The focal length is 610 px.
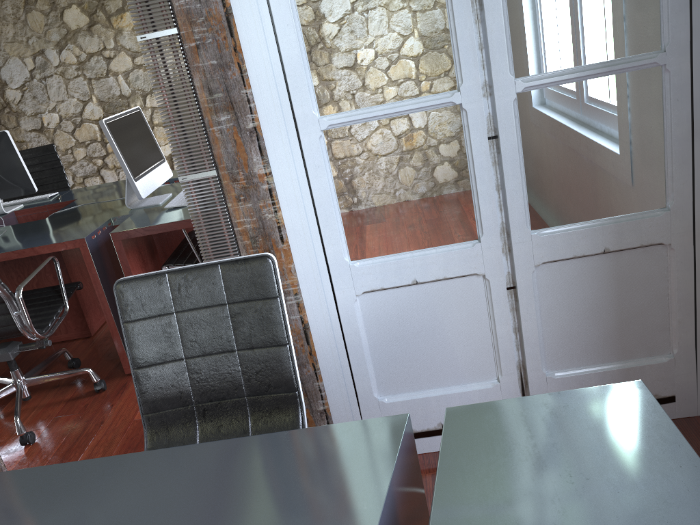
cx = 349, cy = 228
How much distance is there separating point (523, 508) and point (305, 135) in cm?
112

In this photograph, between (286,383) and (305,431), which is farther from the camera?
(286,383)

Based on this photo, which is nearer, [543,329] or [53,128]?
[543,329]

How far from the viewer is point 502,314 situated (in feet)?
6.18

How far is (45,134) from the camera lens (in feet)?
15.7

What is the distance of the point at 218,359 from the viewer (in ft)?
5.10

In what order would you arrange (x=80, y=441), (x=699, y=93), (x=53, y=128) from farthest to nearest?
(x=53, y=128), (x=80, y=441), (x=699, y=93)

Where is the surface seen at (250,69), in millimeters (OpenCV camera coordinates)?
(-274, -439, 1667)

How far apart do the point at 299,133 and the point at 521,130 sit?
2.06 ft

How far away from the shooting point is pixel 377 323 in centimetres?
193

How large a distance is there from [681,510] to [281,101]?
130 centimetres

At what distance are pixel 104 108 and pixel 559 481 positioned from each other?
4.54m

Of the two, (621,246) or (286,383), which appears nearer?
(286,383)

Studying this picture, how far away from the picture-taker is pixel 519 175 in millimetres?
1737

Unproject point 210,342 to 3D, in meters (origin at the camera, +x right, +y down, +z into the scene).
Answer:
(-0.36, 0.29, 1.55)

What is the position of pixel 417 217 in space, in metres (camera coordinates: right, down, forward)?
(0.20, -0.03, 1.80)

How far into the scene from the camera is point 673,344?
1.91 m

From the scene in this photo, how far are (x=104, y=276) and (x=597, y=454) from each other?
2461 millimetres

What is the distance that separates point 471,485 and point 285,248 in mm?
983

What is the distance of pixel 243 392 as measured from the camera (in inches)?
61.3

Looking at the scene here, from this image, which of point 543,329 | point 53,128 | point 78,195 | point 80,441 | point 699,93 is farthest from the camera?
point 53,128

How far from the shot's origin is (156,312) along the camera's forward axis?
155 cm

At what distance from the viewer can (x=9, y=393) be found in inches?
110
